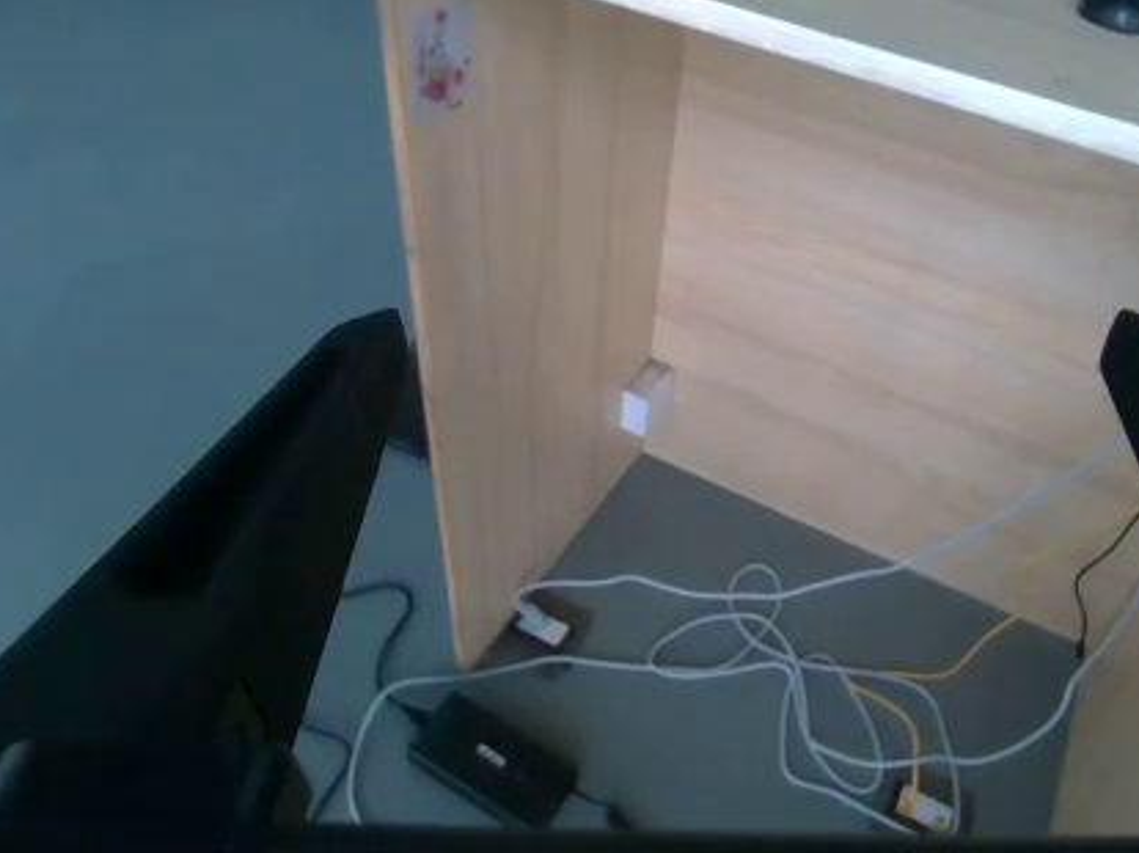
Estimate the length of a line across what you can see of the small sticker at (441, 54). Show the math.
Real size ≈ 7.4 cm
Edges: (441, 6), (441, 111)
Size in the image = 111 - 6 = 105 px
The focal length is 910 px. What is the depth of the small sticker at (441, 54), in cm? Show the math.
Distance = focal length × real size / size in the image = 910 × 7.4 / 105 = 64.1 cm
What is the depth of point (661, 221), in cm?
114.1
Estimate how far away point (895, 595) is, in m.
1.323
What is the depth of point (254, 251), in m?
1.708
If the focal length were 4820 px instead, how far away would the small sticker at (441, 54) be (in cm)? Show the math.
Distance = focal length × real size / size in the image = 4820 × 7.4 / 105 = 339.7 cm
